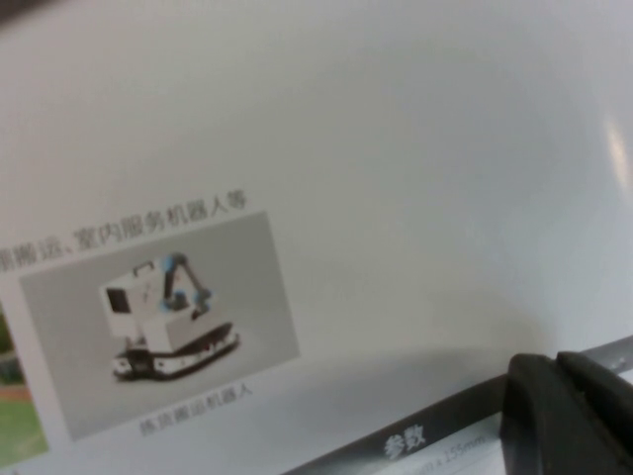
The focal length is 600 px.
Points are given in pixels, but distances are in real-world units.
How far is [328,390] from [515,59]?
75 millimetres

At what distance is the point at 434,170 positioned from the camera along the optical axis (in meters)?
0.115

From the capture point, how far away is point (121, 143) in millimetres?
97

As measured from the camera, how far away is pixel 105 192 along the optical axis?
97 mm

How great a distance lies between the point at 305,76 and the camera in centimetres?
10.6

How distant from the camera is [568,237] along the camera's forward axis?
0.126m

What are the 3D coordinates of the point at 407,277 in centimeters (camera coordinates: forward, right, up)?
(11.4, 1.8, -0.6)

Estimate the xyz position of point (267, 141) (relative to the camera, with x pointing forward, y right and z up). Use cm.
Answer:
(10.4, -0.8, 1.8)

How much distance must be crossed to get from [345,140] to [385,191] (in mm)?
12

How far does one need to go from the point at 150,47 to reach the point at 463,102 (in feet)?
0.193

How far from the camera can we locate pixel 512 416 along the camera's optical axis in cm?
10.8

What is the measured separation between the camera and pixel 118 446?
0.099 m

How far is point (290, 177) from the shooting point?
10.6 cm

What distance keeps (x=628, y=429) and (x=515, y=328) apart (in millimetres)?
40

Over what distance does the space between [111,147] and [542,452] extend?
7.8 cm

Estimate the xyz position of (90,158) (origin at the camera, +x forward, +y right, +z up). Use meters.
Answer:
(0.096, -0.036, 0.014)

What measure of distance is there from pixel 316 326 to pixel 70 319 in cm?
4.1

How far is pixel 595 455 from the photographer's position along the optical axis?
0.249 feet
